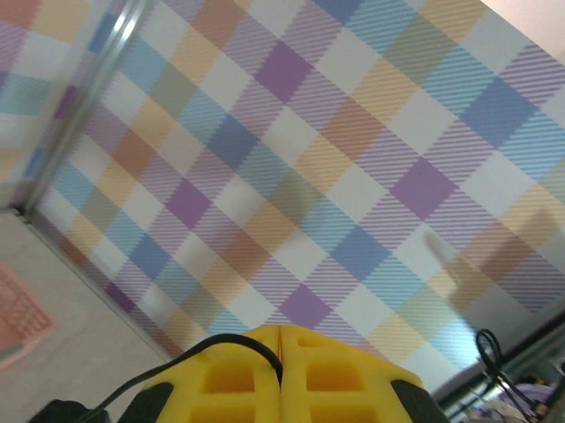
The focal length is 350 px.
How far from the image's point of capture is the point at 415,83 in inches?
24.25

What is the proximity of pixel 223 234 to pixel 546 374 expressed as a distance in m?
0.670

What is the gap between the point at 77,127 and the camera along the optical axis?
802 millimetres

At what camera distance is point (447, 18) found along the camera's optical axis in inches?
22.98

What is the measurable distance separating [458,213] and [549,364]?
12.16 inches

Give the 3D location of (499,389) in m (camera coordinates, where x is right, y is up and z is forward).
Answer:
(0.415, -0.332, 0.641)

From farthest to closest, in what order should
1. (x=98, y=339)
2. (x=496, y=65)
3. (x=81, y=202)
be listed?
(x=81, y=202) → (x=98, y=339) → (x=496, y=65)

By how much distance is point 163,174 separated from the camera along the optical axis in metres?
0.786

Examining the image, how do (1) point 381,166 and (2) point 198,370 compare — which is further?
(1) point 381,166

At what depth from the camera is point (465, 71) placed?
0.591m

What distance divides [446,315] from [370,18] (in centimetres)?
58.0

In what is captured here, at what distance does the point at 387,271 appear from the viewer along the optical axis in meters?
0.695

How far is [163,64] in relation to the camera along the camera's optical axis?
0.737 meters

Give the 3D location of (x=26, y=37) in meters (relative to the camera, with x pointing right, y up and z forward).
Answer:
(-0.439, 0.307, 0.600)

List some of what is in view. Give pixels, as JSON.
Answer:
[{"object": "black cable", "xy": [212, 339]}]

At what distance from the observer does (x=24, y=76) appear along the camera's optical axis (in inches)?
25.42

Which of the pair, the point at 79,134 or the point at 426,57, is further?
the point at 79,134

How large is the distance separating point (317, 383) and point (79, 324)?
0.791 m
